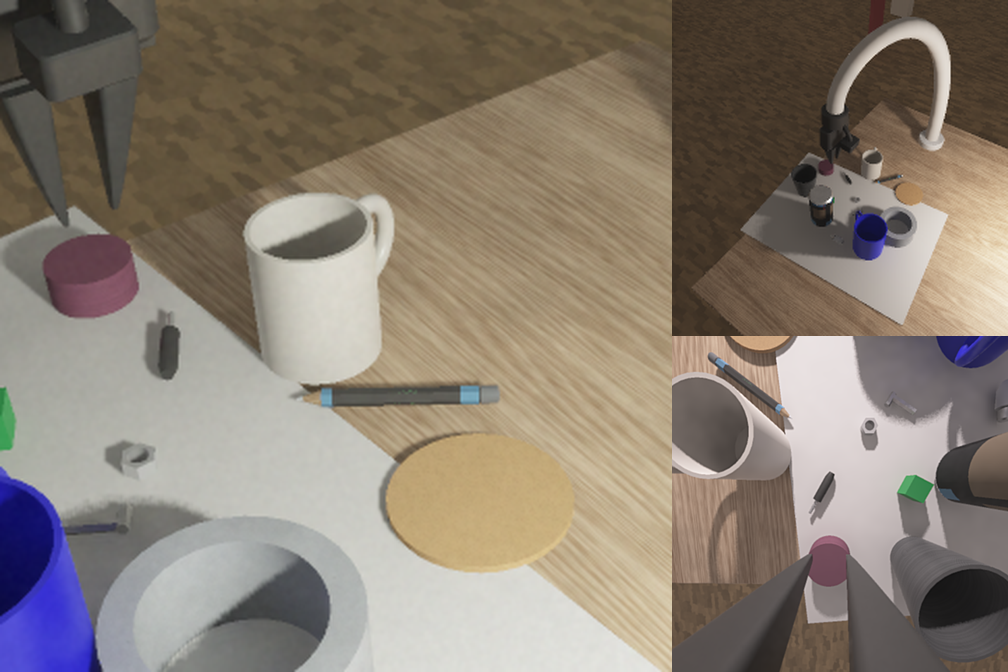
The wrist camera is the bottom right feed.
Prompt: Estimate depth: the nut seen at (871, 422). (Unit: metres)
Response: Around 0.160 m.

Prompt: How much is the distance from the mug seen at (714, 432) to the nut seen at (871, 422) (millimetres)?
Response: Around 156 mm.

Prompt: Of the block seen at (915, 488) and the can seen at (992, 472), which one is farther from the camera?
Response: The block.

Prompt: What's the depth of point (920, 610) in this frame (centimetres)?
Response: Around 14.3 cm.

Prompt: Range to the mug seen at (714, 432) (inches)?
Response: Around 5.2 in.

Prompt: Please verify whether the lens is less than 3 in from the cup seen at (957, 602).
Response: Nope.

